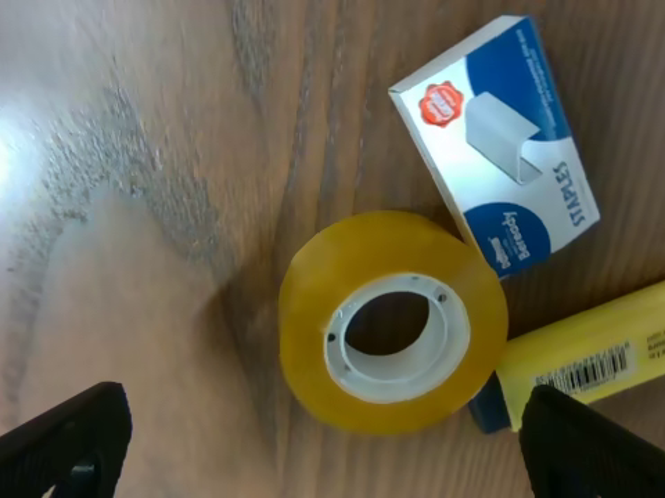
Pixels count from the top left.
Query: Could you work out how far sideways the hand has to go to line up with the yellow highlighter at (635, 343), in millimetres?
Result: 85 millimetres right to line up with the yellow highlighter at (635, 343).
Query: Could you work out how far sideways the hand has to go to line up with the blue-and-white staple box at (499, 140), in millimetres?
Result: 39 millimetres right to line up with the blue-and-white staple box at (499, 140).
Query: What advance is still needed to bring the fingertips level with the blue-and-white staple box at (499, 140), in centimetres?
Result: Roughly 2.6 centimetres ahead of the tips.
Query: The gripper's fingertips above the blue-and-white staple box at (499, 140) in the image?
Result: No.
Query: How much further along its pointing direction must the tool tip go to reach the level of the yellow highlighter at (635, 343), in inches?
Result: The yellow highlighter at (635, 343): 1.0 inches.
